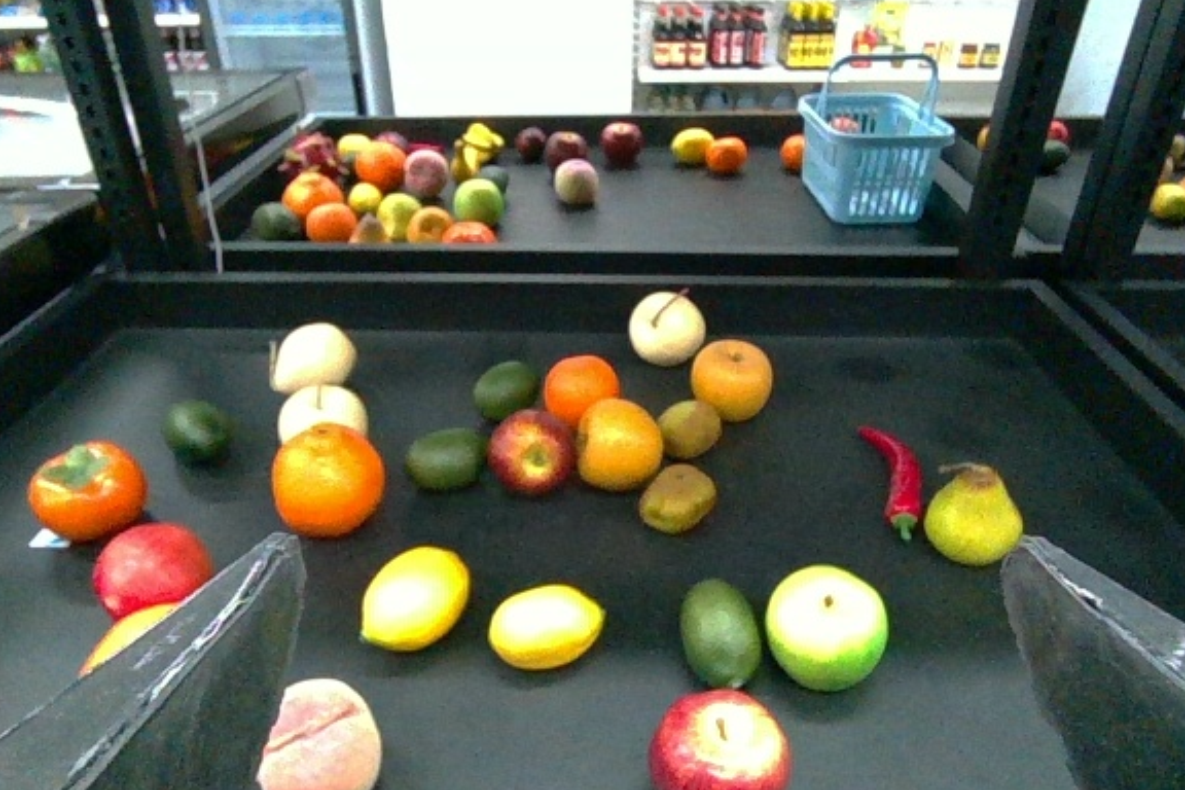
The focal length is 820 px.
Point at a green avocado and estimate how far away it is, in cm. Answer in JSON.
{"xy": [723, 632], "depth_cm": 57.5}
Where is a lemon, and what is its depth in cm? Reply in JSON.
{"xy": [546, 624], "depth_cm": 58.5}
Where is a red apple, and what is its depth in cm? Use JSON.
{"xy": [719, 762], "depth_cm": 46.8}
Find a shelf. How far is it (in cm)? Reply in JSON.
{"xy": [891, 766], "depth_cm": 53.1}
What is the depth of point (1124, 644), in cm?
8.0
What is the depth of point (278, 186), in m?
1.578
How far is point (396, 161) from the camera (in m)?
1.621
